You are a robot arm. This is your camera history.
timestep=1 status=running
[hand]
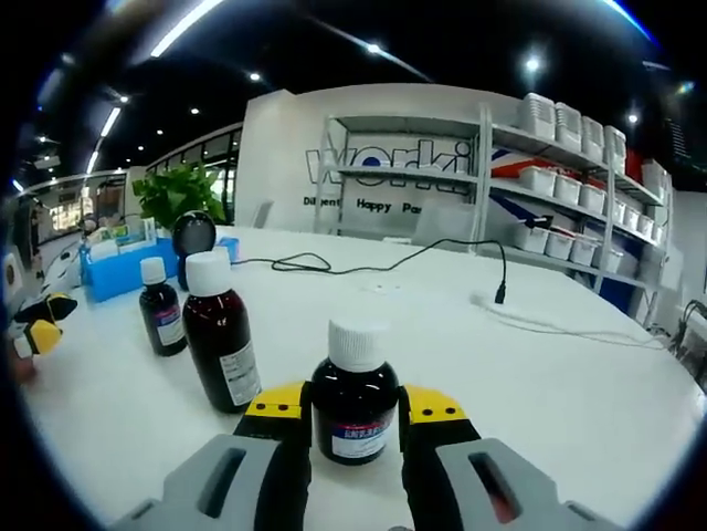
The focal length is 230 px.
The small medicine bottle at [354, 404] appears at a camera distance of 0.3 ft.
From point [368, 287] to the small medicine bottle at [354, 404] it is 1.1 ft.
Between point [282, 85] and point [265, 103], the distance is 1.2 ft.
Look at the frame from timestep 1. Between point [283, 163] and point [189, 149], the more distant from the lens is point [189, 149].
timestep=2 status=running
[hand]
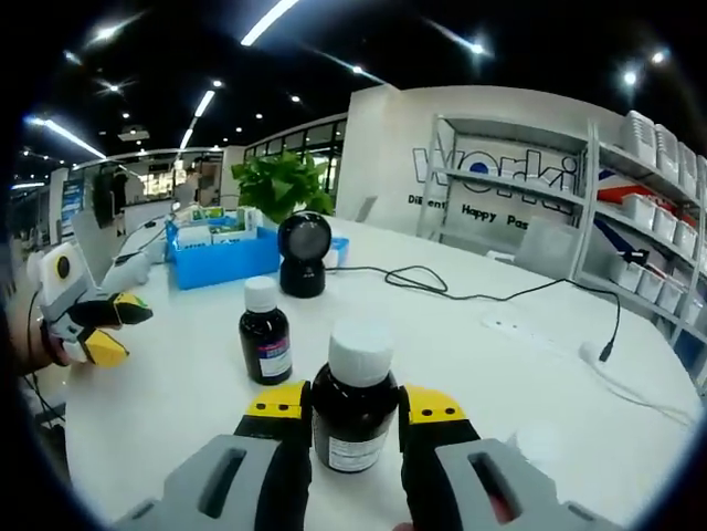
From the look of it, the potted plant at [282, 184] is 2.0 ft from the camera.
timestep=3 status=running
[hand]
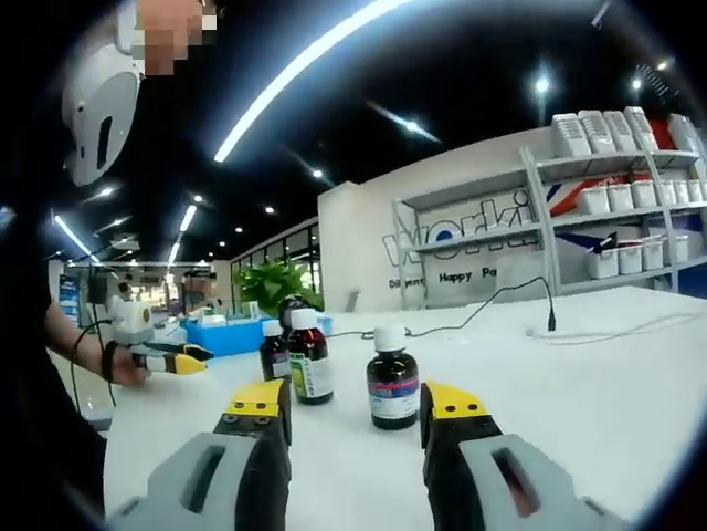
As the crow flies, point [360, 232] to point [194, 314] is 9.4 ft.
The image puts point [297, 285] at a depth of 3.1 ft.
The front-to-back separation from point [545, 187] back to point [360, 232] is 5.5 ft.
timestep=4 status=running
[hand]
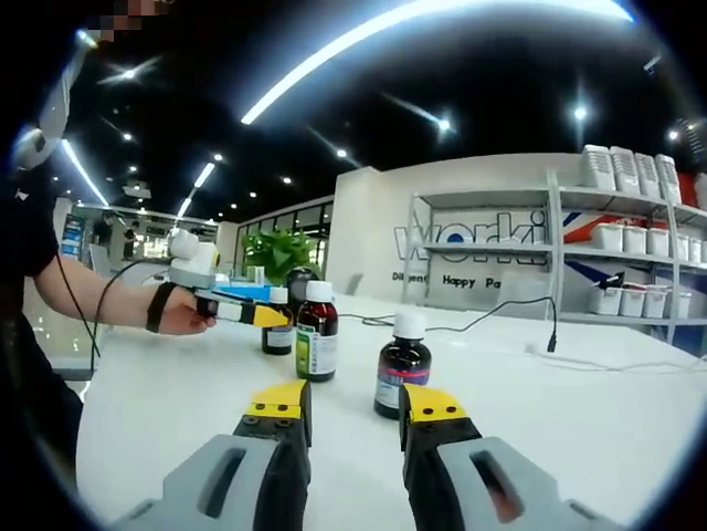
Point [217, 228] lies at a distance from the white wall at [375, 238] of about 16.9 ft.
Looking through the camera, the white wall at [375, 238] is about 10.9 ft away.
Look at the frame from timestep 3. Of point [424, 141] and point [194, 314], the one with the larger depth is point [424, 141].
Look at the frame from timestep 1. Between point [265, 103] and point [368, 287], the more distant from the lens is point [265, 103].
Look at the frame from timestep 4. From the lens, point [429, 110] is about 6.7 ft away.
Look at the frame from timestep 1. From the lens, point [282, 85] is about 7.8 ft away.
